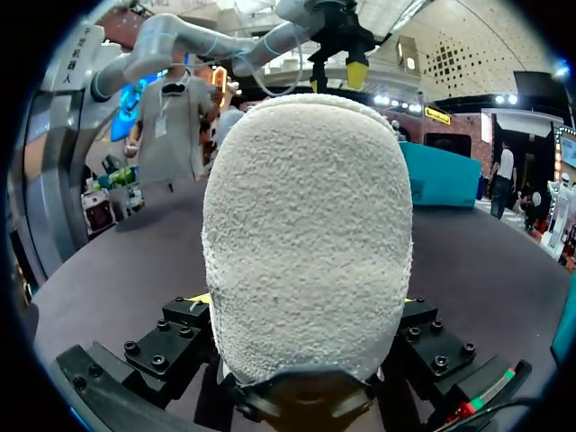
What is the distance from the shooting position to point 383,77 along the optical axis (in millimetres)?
4440

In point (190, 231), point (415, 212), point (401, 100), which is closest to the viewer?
point (190, 231)

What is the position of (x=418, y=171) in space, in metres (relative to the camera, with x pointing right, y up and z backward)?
(0.255, 0.109, -0.346)

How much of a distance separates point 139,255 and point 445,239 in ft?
1.44

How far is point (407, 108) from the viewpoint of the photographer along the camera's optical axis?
15.398 feet

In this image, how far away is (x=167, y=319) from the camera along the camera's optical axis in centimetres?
6.0

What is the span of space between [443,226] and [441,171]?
0.535 ft

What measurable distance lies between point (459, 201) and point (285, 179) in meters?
0.54

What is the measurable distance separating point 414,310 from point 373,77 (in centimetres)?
698.1

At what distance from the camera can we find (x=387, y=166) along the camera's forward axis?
5.4cm

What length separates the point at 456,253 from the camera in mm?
190

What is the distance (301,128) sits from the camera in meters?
0.05

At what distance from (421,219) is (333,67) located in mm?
6669

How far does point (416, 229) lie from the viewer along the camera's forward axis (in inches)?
10.53

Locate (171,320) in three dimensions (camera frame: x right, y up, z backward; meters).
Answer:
(-0.057, -0.044, -0.060)

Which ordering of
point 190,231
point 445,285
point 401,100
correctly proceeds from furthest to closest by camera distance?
point 401,100
point 190,231
point 445,285

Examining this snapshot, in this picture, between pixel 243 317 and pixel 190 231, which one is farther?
pixel 190 231

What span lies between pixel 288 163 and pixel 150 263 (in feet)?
0.73

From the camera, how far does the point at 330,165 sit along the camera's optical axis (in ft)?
0.17

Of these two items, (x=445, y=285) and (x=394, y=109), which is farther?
(x=394, y=109)

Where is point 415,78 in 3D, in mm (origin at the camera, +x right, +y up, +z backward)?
(3779, 4707, -4042)

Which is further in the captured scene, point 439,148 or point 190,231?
point 439,148

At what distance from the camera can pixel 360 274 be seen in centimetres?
5.0
